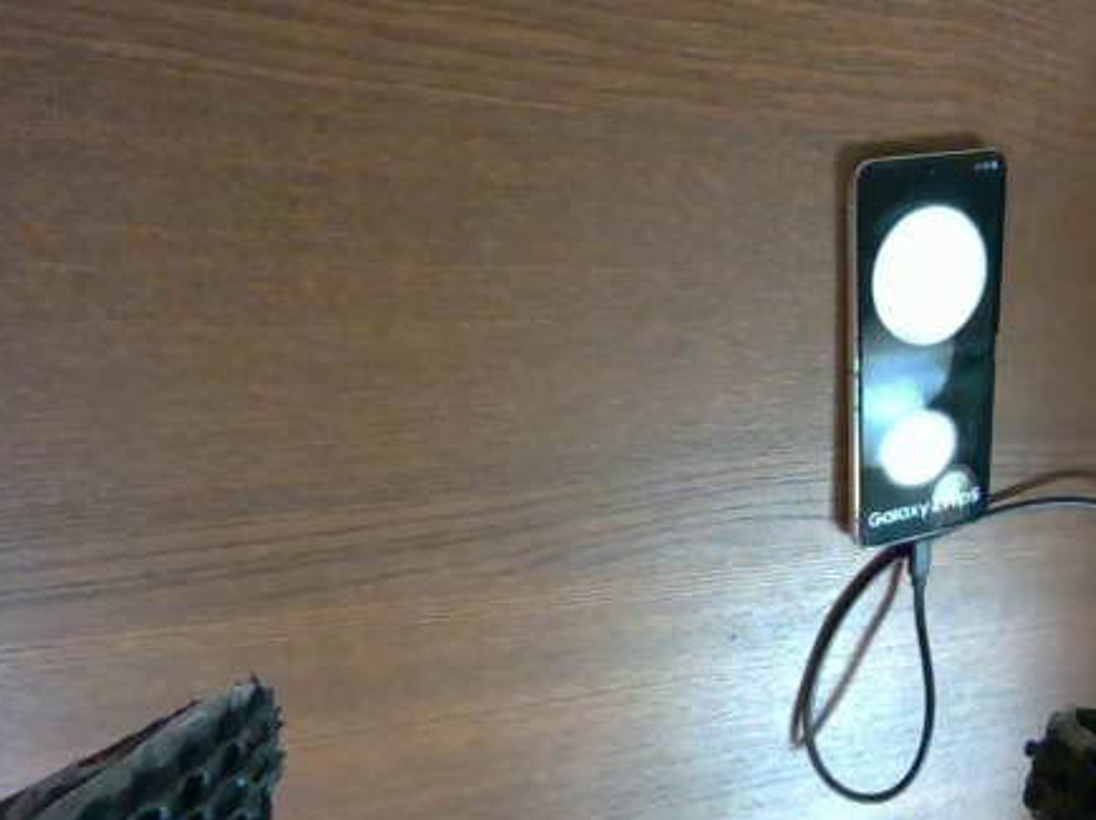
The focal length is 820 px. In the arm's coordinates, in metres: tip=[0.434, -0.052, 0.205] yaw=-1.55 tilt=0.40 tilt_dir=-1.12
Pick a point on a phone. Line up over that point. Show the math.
Phone: pixel (928, 198)
Going straight down, the gripper lands at: (450, 386)
Offset right in the image: about 0.185 m
Offset up in the image: about 0.065 m
Image right, in the arm's axes = (cos(yaw), sin(yaw)) = (cos(-1.55), sin(-1.55)) = (0.021, -1.000)
Image up, in the arm's axes = (-sin(yaw), cos(yaw)) = (1.000, 0.021)
Move = offset right * image right + offset up * image up = 0.185 * (0.021, -1.000) + 0.065 * (1.000, 0.021) = (0.069, -0.184) m
Target = tip + move = (0.434, -0.052) + (0.069, -0.184) = (0.503, -0.236) m
Length of the move = sqrt(0.069^2 + (-0.184)^2) = 0.197 m
Lined up already (within 0.02 m)? 0.197 >= 0.02, so no
